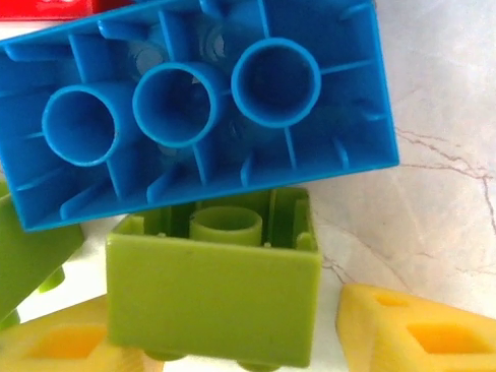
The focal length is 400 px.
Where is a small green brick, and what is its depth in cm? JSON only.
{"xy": [234, 301], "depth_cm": 6.1}
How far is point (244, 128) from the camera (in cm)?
8.1
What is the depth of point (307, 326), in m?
0.060
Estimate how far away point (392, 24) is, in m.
0.076
